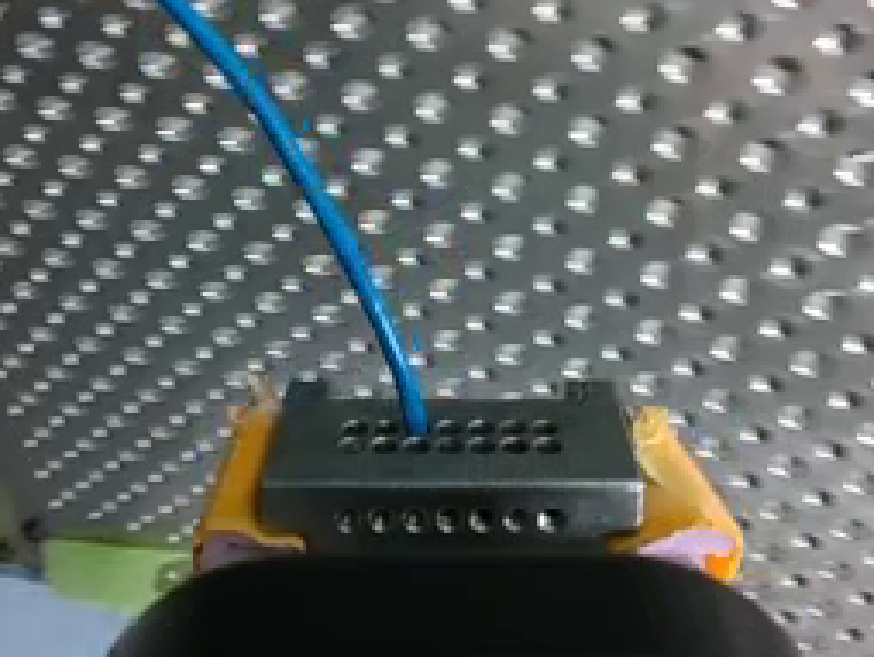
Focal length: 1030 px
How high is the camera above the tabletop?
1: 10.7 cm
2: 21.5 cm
2
